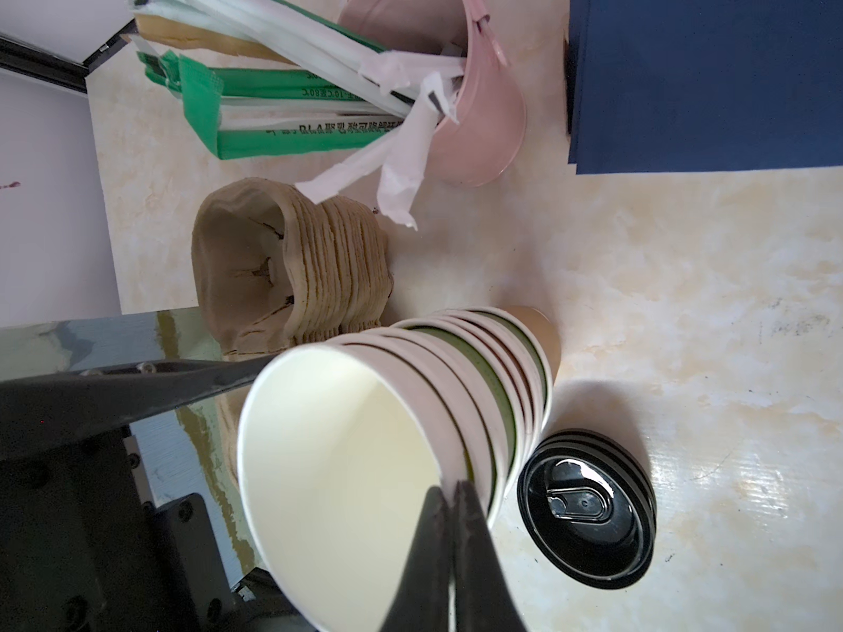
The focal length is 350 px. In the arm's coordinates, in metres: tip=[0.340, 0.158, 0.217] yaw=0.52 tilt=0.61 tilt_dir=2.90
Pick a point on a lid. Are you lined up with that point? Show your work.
Lid: pixel (586, 494)
Going straight down, the gripper lands at: (489, 462)
Offset right in the image ≈ 0.016 m
Offset up in the image ≈ -0.086 m
Image right, in the arm's axes = (cos(yaw), sin(yaw)) = (cos(0.52), sin(0.52)) = (0.868, 0.497)
Image up, in the arm's axes = (-sin(yaw), cos(yaw)) = (-0.497, 0.868)
Move = offset right × image right + offset up × image up = 0.016 × (0.868, 0.497) + (-0.086) × (-0.497, 0.868) = (0.057, -0.067) m
Target = tip + move = (0.340, 0.158) + (0.057, -0.067) = (0.397, 0.091) m
Distance to move = √(0.057² + (-0.067)²) = 0.088 m
Lined up (within 0.02 m)? 0.088 ≥ 0.02, so no
